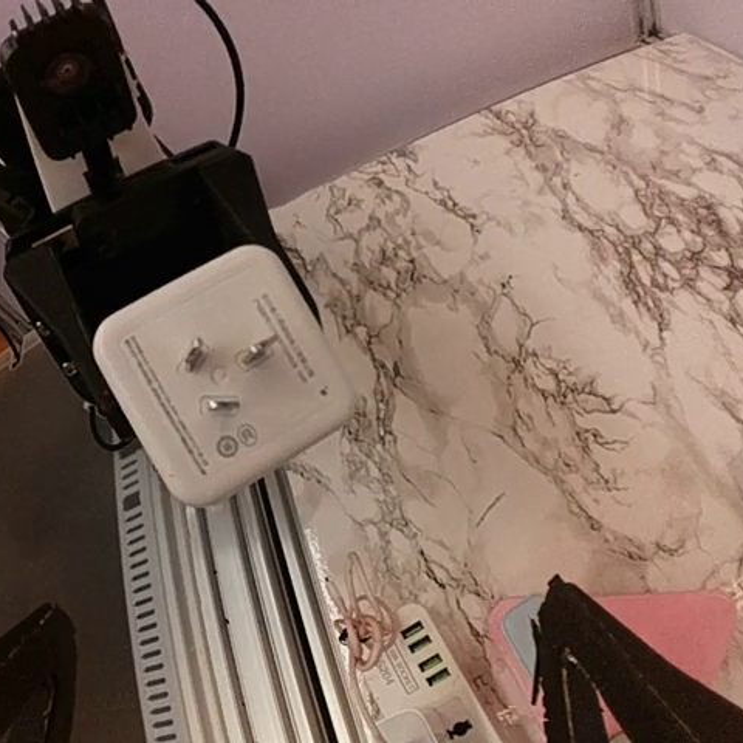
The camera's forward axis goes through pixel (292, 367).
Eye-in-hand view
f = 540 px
Operator: Tell me the x, y and z of the long white power strip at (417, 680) as seen from the camera, in mm, with x right, y down, z forward.
Robot: (67, 167, 248)
Operator: Can you work out the 3D position of the white charger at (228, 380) relative to the camera? Please use x right, y down, z forward and give the numbers in mm.
Robot: (-16, 3, 136)
